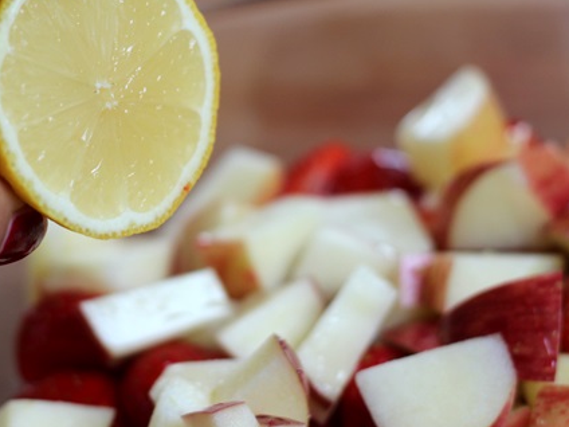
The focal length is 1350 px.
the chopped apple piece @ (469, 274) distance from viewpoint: 30.1 cm
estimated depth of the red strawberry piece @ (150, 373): 28.9 cm
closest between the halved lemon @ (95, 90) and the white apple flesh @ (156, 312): the halved lemon
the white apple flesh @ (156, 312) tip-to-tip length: 3.1 cm
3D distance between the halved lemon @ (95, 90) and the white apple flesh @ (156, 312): 7.9 cm
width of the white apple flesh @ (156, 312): 1.3 cm
